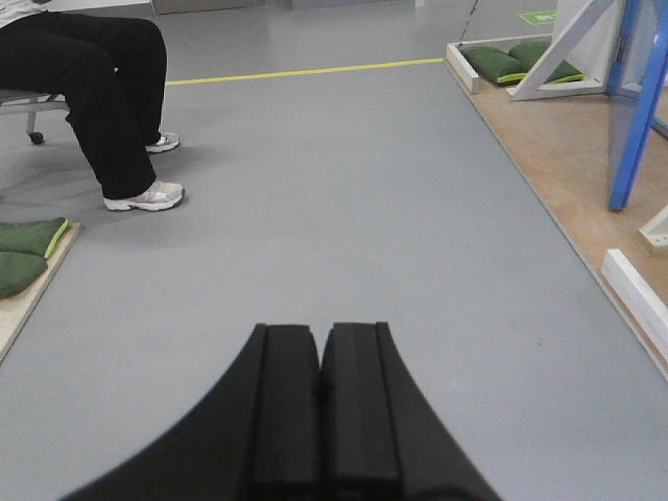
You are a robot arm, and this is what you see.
Check: the point at [392, 432] nearer than 8 centimeters to camera? (Y/N)
Answer:
N
how far between the point at [575, 187] and the point at [392, 432]
Round it.
Answer:
~182 centimeters
What depth would a depth sensor at the camera report for the point at [555, 53]? Round it.
Answer:
~219 centimeters
Which is farther from the spot the photo was taken from, the point at [108, 312] or the point at [575, 187]?
Answer:
The point at [575, 187]
